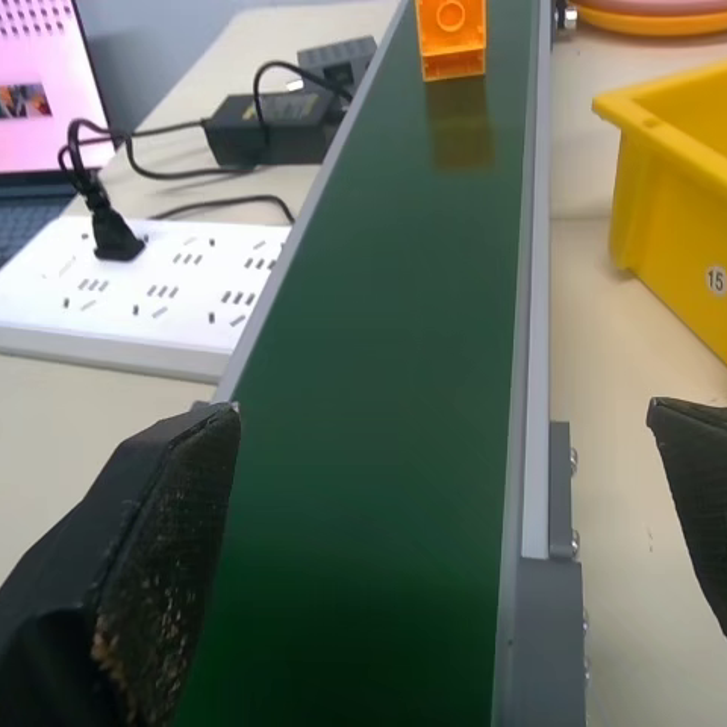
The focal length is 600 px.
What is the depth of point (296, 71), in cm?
41.9
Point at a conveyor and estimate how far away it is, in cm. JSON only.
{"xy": [383, 394], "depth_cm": 16.5}
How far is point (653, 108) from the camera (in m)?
0.25
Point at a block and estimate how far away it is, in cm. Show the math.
Position in the image: (453, 29)
Edge pixels: (420, 41), (485, 41)
Apparent size = 485 - 420 = 65 px
Real size ≈ 3.1 cm
Depth = focal length * real size / apparent size = 600 * 3.1 / 65 = 28.6 cm
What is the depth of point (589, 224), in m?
0.31
